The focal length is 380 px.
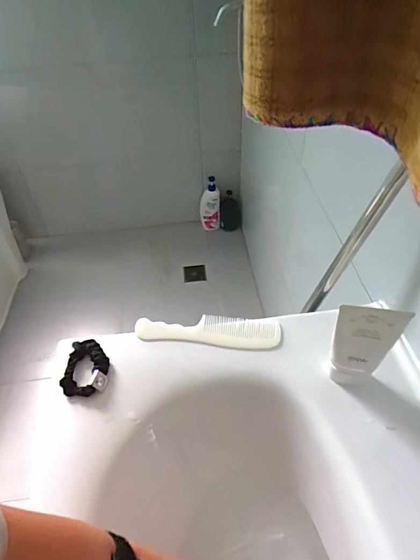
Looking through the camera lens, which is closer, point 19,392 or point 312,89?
point 312,89

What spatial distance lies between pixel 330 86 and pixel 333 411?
41.0cm

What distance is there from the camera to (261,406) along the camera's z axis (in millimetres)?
528

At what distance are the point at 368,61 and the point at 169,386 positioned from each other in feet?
1.449

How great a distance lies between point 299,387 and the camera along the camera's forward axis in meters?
0.526

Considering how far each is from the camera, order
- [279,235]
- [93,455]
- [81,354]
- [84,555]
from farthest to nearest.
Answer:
[279,235] > [81,354] > [93,455] > [84,555]

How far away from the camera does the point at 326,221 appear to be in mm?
1802

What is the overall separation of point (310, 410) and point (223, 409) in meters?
0.118

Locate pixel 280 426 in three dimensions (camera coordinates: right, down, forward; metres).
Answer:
(0.095, 0.199, 0.521)

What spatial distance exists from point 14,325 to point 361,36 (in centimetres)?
194.3

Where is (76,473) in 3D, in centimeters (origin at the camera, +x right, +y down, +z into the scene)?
(-16.9, 24.4, 48.3)

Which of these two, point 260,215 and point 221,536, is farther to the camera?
point 260,215

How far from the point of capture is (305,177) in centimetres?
169.7

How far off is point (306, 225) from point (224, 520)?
1.491 m

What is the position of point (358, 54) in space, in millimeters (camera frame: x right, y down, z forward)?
(85, -129, 219)

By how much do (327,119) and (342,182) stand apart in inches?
61.31

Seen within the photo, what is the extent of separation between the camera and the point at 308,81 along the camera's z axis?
0.771ft

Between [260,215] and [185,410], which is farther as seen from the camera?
[260,215]

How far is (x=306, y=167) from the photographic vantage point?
162.9cm

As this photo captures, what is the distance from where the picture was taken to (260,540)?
0.515 m

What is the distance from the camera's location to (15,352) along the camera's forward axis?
1687 millimetres

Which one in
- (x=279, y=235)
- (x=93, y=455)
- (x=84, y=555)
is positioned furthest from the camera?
(x=279, y=235)

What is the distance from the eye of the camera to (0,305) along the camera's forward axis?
73.66 inches
